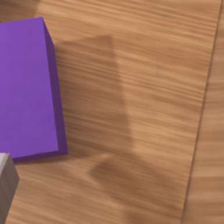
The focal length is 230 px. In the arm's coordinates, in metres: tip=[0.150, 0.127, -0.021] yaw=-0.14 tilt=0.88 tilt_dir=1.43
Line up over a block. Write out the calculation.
Block: at (11, 93)
Spot straight below the gripper: (118, 164)
Gap right in the picture ≈ -0.060 m
Gap up in the picture ≈ 0.040 m
Picture right, in the arm's axes = (cos(yaw), sin(yaw)) = (cos(-0.14), sin(-0.14)) = (0.990, -0.140)
Picture up, in the arm's axes = (-sin(yaw), cos(yaw)) = (0.140, 0.990)
Move = gap right × picture right + gap up × picture up = -0.060 × (0.990, -0.140) + 0.040 × (0.140, 0.990) = (-0.054, 0.048) m
New position = tip + move = (0.150, 0.127) + (-0.054, 0.048) = (0.096, 0.175) m
Length of the move = √((-0.054)² + 0.048²) = 0.072 m
Lined up before moving (within 0.02 m)? 0.072 ≥ 0.02, so no
